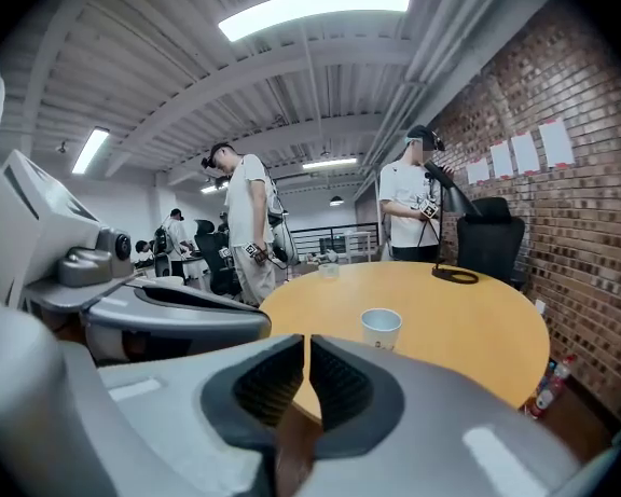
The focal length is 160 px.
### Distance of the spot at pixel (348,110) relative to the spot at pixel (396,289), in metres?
I get 3.31m.

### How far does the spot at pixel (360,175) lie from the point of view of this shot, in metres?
4.70m or so.

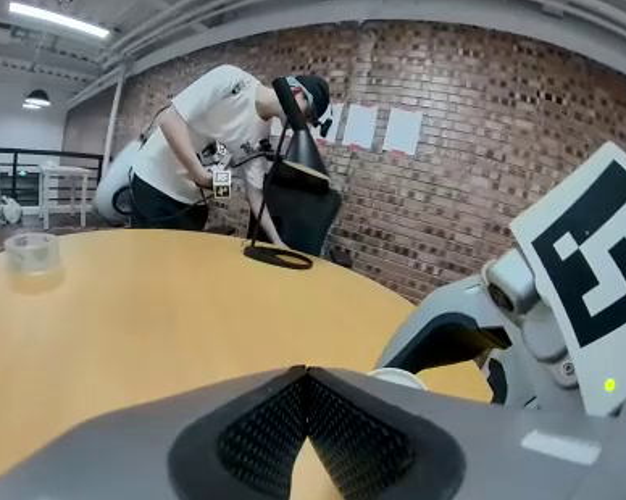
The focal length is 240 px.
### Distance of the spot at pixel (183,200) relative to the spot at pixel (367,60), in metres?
I get 1.65m.

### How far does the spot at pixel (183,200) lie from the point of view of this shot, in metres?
0.97m or so.

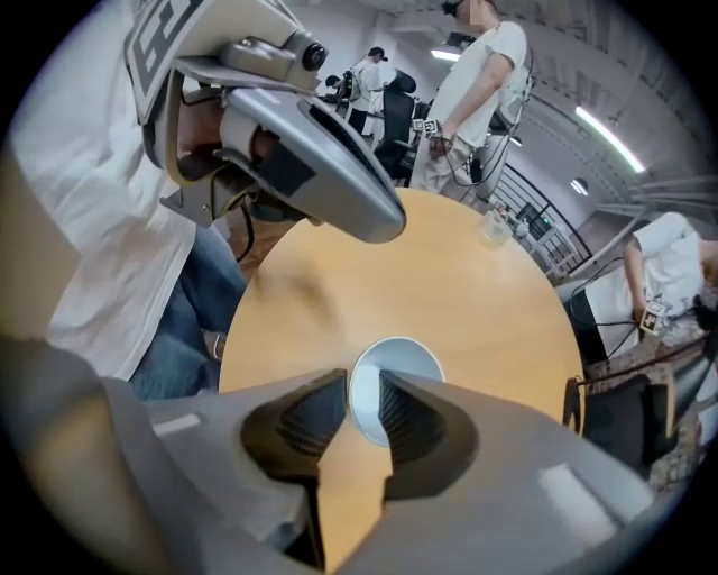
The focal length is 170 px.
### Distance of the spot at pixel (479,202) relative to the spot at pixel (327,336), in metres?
I get 4.28m.

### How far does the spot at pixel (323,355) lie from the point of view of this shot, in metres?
0.19m or so.

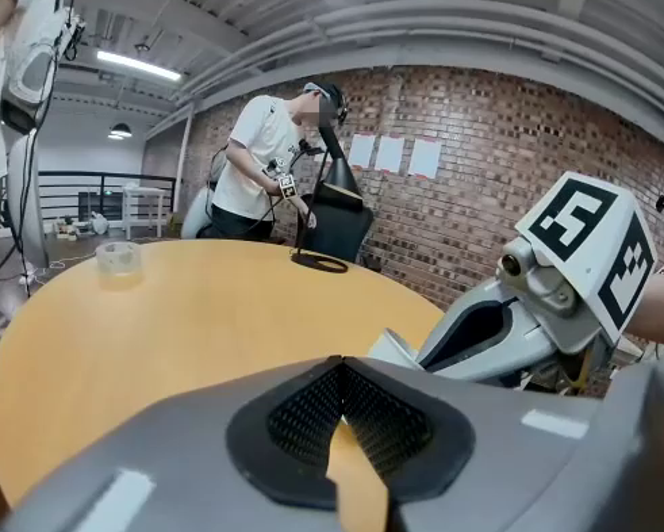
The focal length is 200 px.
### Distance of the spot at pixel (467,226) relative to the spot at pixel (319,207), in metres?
I get 1.11m.

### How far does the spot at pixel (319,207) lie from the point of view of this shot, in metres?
1.37m or so.

